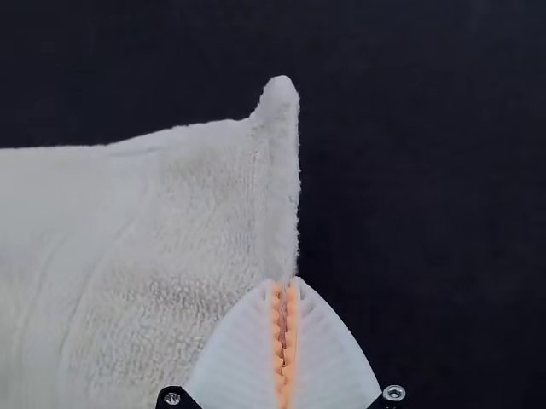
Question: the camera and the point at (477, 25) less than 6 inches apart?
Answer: nope

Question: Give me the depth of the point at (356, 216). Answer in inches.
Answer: 6.8 inches from the camera.

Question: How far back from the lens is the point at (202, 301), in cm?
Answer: About 16.2 centimeters.

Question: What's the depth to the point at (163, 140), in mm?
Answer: I'd say 199 millimeters.

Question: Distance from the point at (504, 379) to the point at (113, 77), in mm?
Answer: It comes to 232 millimeters.

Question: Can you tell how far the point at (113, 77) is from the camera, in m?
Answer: That's 0.228 meters.

